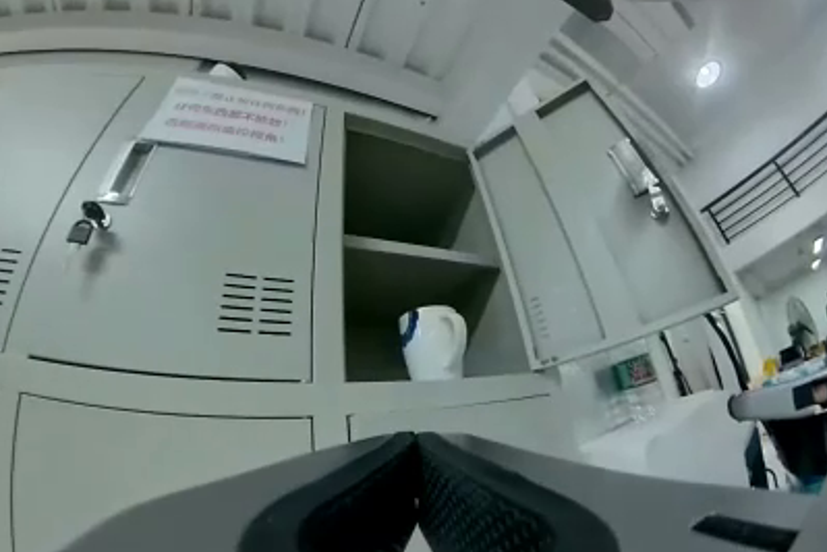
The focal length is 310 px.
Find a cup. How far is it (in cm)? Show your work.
Location: (436, 341)
Edges: (401, 343), (465, 343)
Size in the image = 465 - 401 = 64 px
Physical size ≈ 7.9 cm
Distance from the camera = focal length * physical size / size in the image = 310 * 7.9 / 64 = 38.3 cm
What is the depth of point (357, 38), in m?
1.214
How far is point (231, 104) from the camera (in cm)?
36.9
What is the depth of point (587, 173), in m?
0.414
